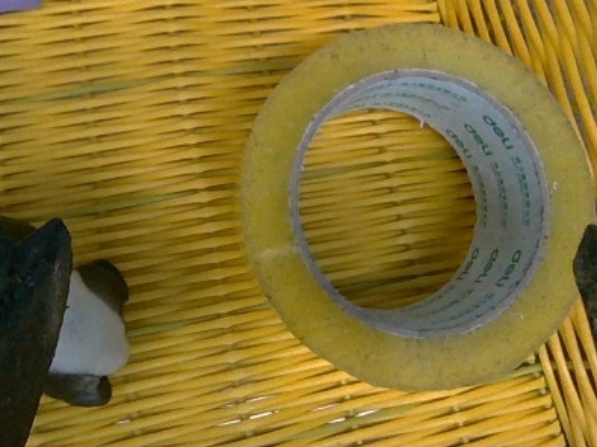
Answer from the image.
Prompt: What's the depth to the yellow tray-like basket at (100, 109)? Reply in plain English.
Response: 22.5 centimetres, roughly.

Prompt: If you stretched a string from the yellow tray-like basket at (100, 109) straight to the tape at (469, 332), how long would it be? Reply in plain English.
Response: Approximately 14.7 centimetres.

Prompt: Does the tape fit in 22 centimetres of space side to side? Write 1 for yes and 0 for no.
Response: 1

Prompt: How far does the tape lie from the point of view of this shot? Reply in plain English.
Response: Maybe 17.5 centimetres.

